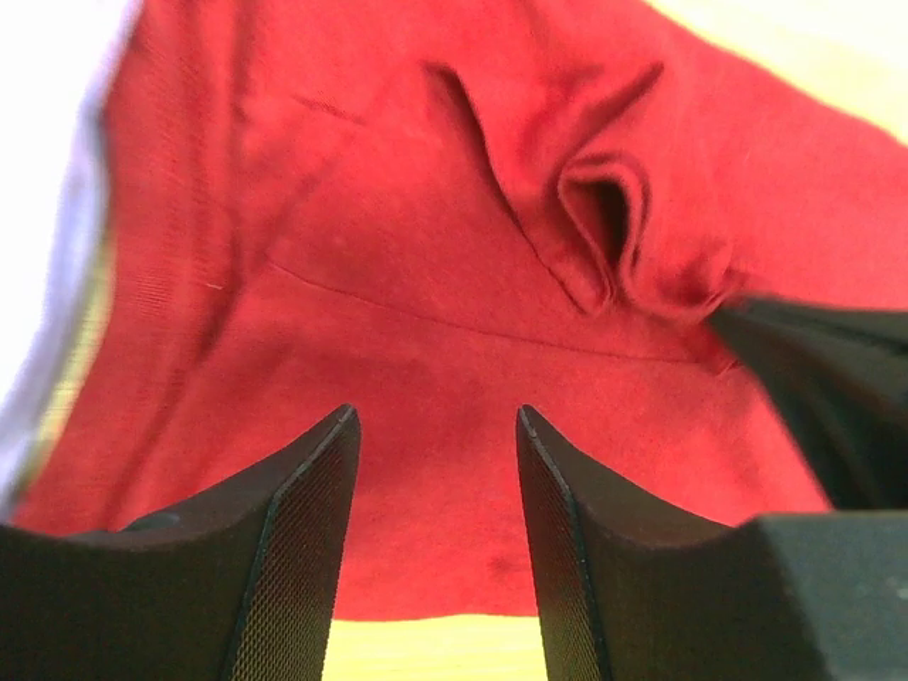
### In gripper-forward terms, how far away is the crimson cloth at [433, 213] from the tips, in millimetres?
about 70 mm

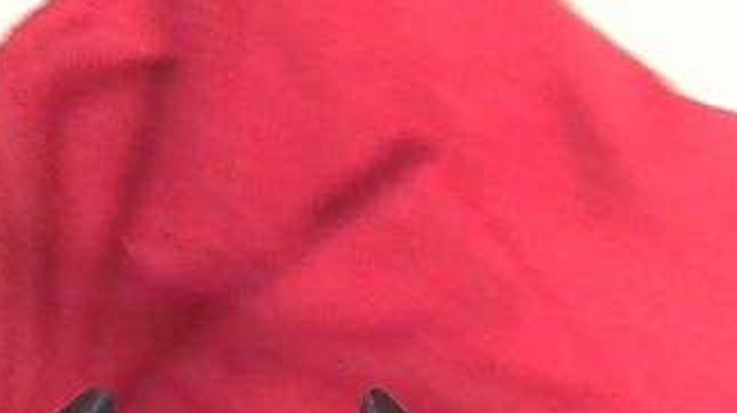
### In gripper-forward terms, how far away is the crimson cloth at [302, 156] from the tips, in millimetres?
about 54 mm

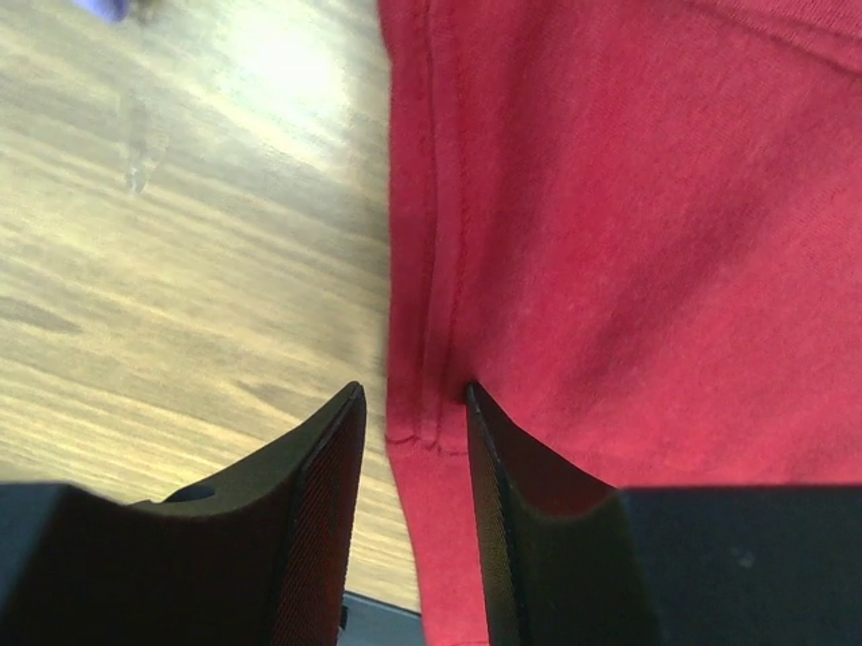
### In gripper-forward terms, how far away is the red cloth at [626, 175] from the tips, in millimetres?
about 22 mm

